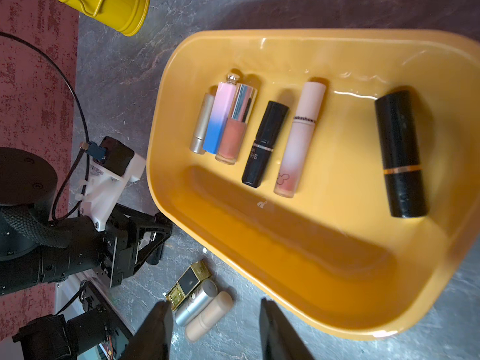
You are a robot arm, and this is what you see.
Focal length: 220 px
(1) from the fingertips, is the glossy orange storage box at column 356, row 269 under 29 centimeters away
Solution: yes
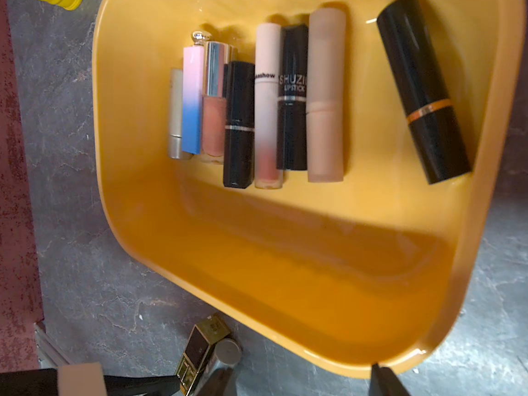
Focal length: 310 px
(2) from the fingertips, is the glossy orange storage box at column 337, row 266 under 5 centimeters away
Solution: no
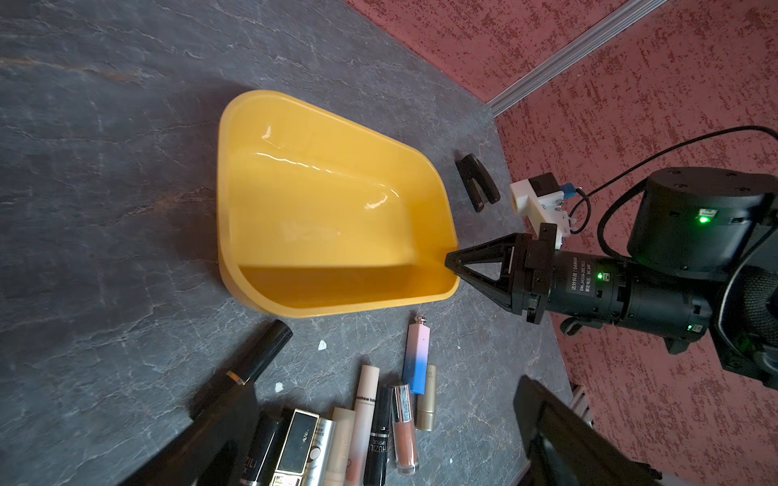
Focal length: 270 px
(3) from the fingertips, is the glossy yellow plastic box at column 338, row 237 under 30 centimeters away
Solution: yes
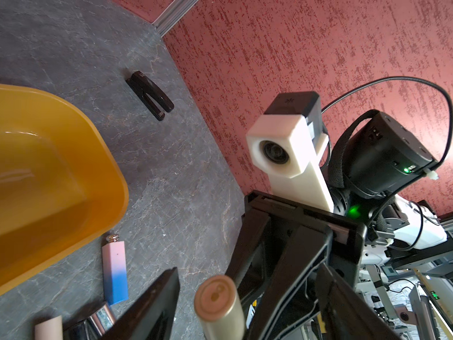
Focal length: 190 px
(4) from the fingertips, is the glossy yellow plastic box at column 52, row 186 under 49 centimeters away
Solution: yes
